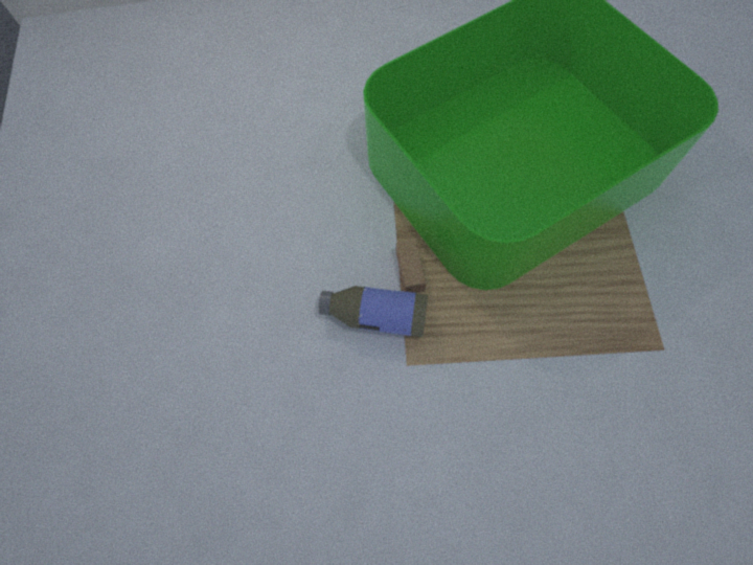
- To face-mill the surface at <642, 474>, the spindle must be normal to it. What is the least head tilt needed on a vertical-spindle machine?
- 0 degrees
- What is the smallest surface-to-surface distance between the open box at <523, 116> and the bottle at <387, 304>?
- 0.052m
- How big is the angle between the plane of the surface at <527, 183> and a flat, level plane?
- 0 degrees
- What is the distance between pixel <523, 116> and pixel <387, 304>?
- 0.379m
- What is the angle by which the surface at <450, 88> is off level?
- 90 degrees
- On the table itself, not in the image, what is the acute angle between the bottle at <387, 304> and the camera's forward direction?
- 77 degrees
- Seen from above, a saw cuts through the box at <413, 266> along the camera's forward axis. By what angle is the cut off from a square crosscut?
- 80 degrees
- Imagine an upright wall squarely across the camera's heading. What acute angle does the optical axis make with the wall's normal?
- 66 degrees
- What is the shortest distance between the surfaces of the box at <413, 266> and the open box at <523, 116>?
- 0.017m
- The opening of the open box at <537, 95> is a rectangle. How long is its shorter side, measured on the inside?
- 0.286m
